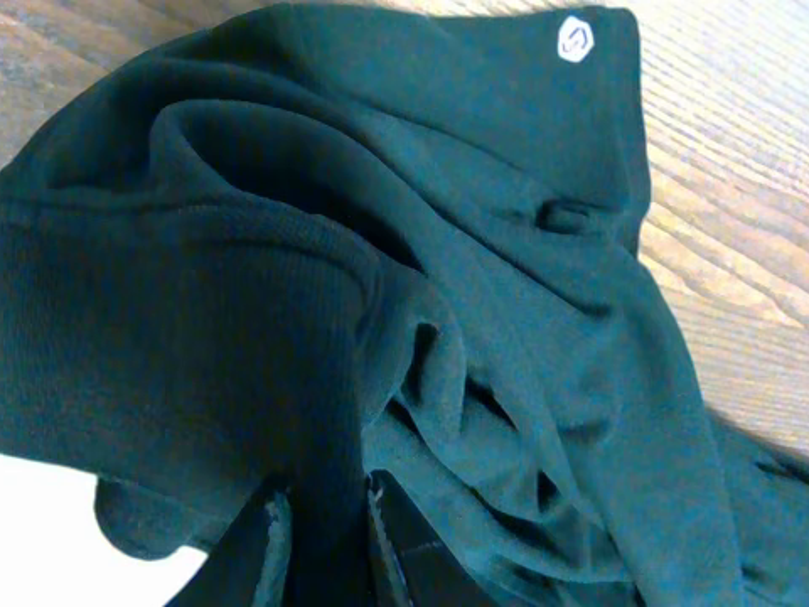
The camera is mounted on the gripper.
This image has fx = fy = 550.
How much more forward travel do the fingers need to be level with the white label at (575, 32)? (in mm) Roughly is fine. Don't use digits.
=> two hundred twenty-one millimetres
Is the white label at (575, 32) to your left, gripper-wise? Write 1 for yes and 0 for no.
=> 0
Give the up/down error between the gripper's forward axis and the white label at (575, 32), measured in the wrist camera view. (in mm) Roughly is fine. Don't use digits.
=> seventy-five millimetres up
